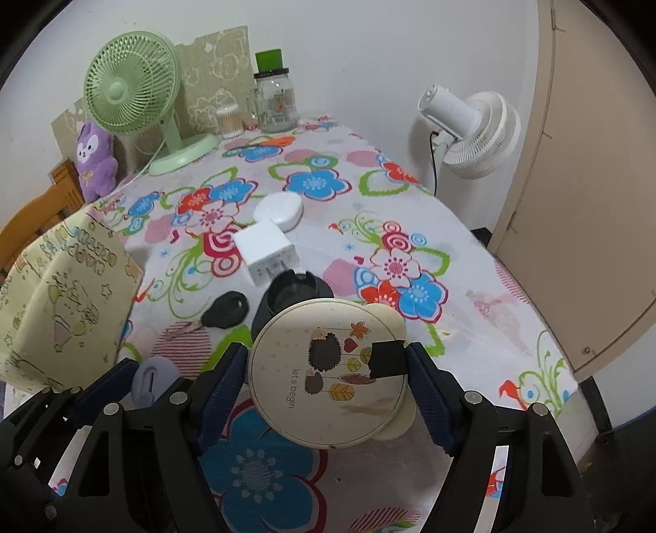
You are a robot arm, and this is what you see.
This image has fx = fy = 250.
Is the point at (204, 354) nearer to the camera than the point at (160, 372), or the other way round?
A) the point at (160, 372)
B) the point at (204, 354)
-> A)
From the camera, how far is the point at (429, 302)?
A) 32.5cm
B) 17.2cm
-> B)
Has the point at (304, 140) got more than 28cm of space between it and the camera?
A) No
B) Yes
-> B)
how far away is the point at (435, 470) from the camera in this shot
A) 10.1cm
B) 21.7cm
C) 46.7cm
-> A)
